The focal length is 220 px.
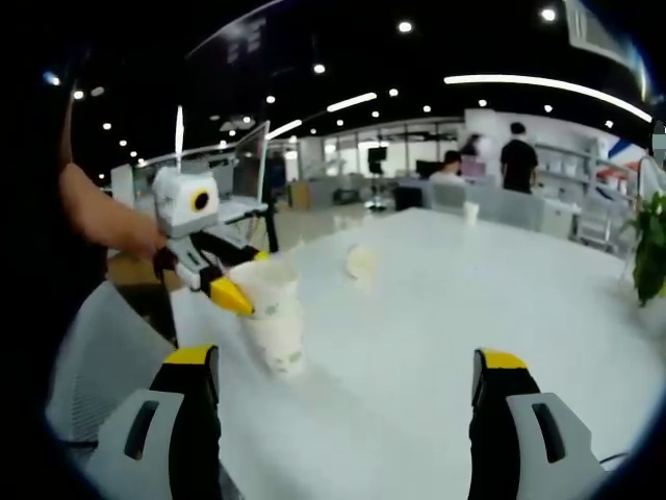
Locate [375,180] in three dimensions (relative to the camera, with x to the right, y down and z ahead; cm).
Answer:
(81.0, -184.6, 538.2)

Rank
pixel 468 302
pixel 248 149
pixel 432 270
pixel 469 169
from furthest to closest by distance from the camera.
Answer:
pixel 469 169 → pixel 248 149 → pixel 432 270 → pixel 468 302

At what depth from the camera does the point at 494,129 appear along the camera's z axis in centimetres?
322.3

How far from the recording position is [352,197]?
18.524 feet

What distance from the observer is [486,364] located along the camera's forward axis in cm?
7.8

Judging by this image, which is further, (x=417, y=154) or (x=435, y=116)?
(x=417, y=154)

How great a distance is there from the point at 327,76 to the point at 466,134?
259.4 cm

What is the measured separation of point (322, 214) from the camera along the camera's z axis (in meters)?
5.011

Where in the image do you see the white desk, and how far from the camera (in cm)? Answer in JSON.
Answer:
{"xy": [438, 314], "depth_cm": 33.7}

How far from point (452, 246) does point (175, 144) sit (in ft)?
21.964

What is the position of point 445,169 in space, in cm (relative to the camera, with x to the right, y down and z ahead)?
(105.2, -86.0, 197.4)

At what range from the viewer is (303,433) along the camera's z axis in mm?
165

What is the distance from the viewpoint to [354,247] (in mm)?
487

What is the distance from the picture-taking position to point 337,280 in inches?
18.74

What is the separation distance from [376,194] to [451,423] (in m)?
5.598

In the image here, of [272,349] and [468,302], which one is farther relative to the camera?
[468,302]

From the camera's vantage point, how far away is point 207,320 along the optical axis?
34.8 cm

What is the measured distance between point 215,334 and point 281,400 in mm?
182
